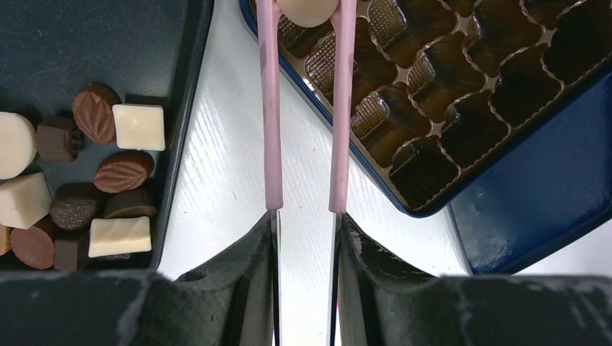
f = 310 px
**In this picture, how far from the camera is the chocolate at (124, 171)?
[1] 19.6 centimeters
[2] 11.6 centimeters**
[1] 19.6 centimeters

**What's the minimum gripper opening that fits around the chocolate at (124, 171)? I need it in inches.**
1.0 inches

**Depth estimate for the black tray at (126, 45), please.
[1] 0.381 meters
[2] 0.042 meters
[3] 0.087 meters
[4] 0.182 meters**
[4] 0.182 meters

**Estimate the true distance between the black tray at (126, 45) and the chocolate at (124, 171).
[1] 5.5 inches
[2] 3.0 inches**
[2] 3.0 inches

